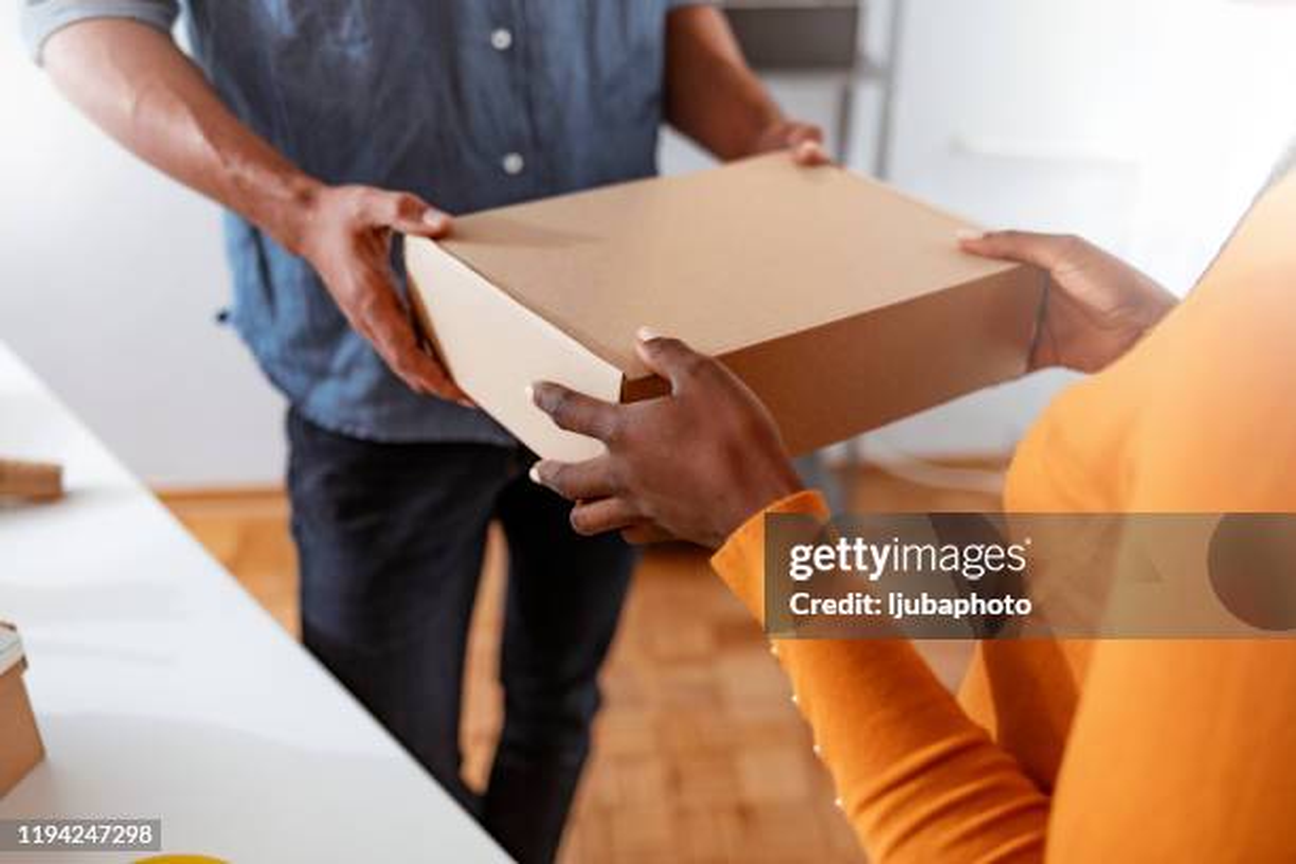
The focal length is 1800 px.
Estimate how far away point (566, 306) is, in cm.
110.5
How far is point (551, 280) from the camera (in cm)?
113.4
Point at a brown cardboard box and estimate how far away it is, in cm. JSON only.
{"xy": [731, 295], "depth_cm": 112.5}
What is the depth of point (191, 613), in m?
1.244
